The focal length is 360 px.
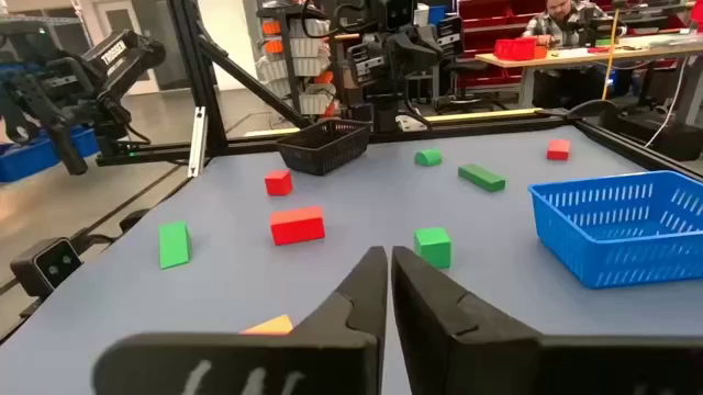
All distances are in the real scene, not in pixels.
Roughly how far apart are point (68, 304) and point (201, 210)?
19.9cm

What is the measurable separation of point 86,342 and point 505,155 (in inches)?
23.37

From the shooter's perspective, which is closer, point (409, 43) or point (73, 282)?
point (73, 282)

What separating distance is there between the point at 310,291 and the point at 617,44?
9.267 ft

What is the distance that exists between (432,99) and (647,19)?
6.351 feet

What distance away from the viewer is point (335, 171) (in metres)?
0.598

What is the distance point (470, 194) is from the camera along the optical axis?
0.475 metres

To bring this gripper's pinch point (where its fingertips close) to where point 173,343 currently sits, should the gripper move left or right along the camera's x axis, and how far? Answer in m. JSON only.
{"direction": "left", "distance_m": 0.028}

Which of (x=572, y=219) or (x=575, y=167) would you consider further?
(x=575, y=167)

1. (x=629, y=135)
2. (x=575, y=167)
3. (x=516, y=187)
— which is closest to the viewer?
(x=516, y=187)

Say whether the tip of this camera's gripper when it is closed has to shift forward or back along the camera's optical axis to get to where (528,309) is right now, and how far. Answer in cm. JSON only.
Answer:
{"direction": "forward", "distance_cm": 17.4}

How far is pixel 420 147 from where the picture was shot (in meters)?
0.667

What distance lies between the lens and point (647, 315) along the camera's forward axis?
0.267 m

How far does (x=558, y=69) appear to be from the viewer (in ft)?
8.802

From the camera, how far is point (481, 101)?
359.2 centimetres

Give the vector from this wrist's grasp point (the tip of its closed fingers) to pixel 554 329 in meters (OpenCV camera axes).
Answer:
(0.140, 0.079, 0.154)

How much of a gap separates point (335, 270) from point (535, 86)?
2.922 m

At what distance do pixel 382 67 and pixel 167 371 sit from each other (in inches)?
21.45

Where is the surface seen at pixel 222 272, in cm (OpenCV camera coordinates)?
(-13.6, 7.7, 36.8)

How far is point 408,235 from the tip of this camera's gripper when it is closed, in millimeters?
297

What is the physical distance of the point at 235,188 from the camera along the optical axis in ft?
1.887

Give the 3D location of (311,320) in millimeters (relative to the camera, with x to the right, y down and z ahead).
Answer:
(-7, 21, 61)

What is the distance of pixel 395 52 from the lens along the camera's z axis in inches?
19.92

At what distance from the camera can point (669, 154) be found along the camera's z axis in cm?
240.3

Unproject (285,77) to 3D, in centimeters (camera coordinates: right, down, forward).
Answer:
(-52.2, -93.2, 270.3)

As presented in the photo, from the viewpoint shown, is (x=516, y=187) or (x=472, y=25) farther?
(x=472, y=25)

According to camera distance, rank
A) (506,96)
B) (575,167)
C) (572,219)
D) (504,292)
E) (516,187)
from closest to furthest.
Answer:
(504,292)
(572,219)
(516,187)
(575,167)
(506,96)
